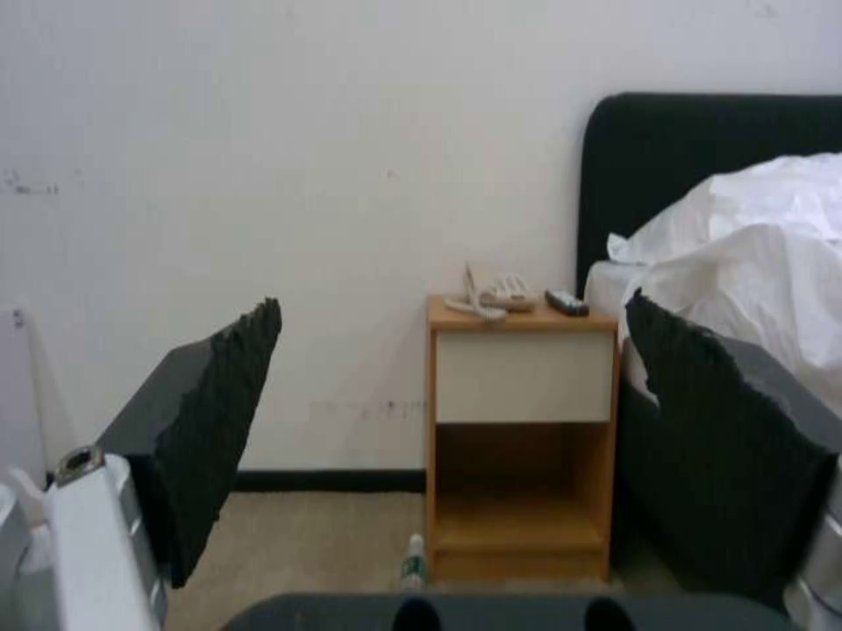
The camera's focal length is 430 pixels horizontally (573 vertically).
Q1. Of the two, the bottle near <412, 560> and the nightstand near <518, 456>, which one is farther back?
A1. the nightstand

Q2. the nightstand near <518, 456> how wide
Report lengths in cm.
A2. 42.0 cm

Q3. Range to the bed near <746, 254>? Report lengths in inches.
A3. 24.2 in

